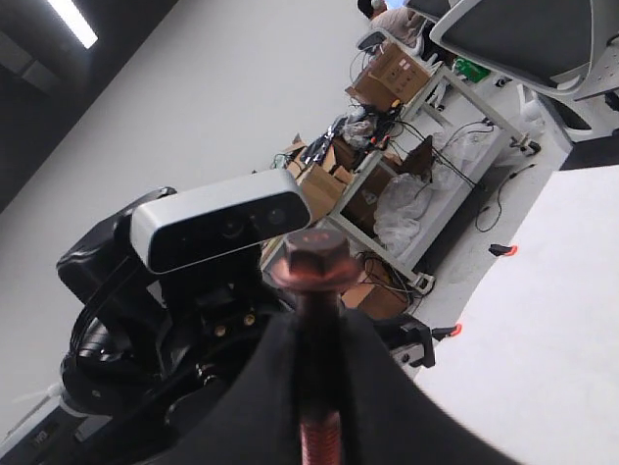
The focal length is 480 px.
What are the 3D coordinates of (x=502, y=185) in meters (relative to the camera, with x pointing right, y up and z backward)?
(1.006, 0.243, -2.493)

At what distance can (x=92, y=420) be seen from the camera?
29.3 cm

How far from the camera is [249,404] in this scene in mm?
83

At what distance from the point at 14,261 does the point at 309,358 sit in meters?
4.114

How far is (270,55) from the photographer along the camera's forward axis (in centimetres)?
394.9

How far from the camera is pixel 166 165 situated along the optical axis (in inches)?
150.52

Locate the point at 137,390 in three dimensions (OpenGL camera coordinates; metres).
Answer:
(-0.096, -0.089, -0.277)

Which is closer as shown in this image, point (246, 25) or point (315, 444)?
point (315, 444)

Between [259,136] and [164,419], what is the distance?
12.498 ft

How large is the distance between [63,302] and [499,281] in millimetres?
3626

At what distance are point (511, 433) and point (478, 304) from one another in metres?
0.231

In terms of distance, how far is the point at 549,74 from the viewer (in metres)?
1.289

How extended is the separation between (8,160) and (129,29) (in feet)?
4.537

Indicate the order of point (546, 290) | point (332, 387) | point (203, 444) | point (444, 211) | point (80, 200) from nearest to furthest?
point (203, 444), point (332, 387), point (546, 290), point (444, 211), point (80, 200)

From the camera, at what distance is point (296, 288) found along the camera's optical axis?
9.9 cm

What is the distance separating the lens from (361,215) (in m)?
2.963

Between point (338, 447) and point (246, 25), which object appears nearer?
point (338, 447)

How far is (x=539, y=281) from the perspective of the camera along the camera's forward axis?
66.6cm

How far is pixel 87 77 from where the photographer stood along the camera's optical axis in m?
3.811

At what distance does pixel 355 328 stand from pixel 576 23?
1.272m

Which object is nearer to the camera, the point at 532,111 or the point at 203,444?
the point at 203,444

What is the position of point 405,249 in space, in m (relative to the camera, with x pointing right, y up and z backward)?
(0.514, -0.091, -2.561)

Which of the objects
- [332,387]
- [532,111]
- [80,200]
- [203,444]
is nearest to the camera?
[203,444]
